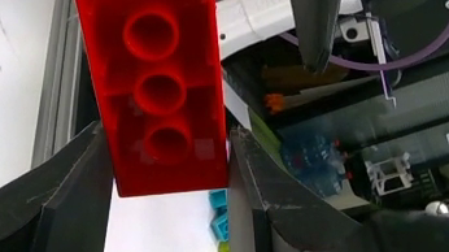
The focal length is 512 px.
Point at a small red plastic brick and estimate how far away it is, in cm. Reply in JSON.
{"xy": [152, 82], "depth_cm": 13.0}
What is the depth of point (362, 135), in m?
4.32
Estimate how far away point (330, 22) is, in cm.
16.5
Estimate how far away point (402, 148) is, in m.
4.41
